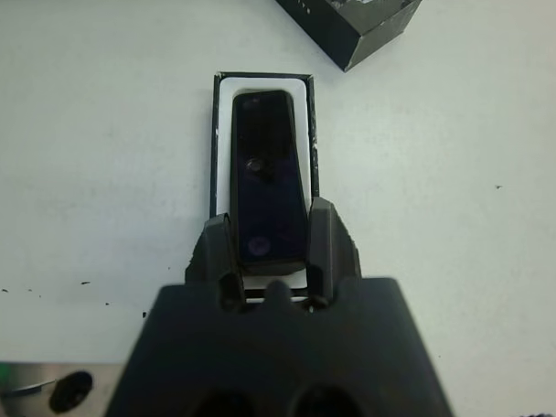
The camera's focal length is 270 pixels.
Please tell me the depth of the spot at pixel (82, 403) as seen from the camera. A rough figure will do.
around 11 cm
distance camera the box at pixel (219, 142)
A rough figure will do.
around 12 cm
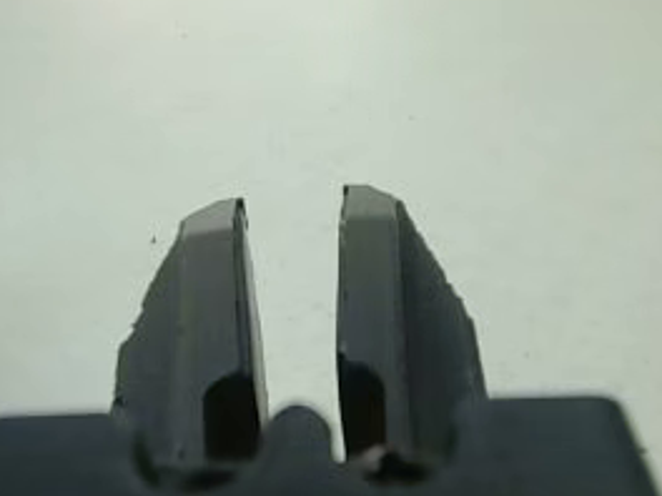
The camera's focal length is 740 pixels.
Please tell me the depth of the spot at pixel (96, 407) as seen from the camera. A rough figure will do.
around 22 cm
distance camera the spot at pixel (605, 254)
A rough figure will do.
around 28 cm
